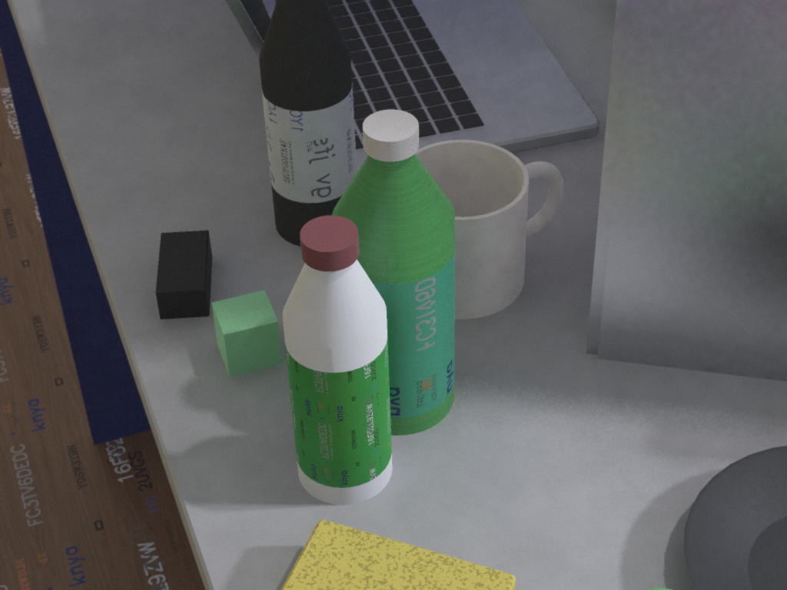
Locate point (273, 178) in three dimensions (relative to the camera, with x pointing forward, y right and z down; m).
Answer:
(1.003, -0.083, -0.080)

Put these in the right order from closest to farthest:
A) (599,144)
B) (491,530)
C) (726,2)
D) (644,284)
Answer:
(726,2) < (491,530) < (644,284) < (599,144)

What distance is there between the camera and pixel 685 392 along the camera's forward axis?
908 millimetres

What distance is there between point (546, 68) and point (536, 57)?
0.061 feet

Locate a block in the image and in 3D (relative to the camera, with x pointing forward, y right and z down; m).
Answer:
(247,333), at (0.909, -0.091, 0.024)

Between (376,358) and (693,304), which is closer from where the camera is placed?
(376,358)

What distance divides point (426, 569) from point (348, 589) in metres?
0.043

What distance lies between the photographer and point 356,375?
0.780 metres

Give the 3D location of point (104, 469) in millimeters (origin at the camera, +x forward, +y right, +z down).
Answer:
(1899, -376, 227)

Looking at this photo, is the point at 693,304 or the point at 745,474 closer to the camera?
the point at 745,474

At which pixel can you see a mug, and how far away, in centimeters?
[492, 234], 92.1 centimeters

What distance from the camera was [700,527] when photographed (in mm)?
804

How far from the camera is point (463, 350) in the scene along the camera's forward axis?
3.087ft

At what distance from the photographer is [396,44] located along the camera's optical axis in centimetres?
119.9

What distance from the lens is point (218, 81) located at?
1186 mm

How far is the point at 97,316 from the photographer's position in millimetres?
1797

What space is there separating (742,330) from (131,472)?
3.813ft

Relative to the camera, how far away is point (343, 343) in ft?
2.504

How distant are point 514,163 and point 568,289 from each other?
9.5cm
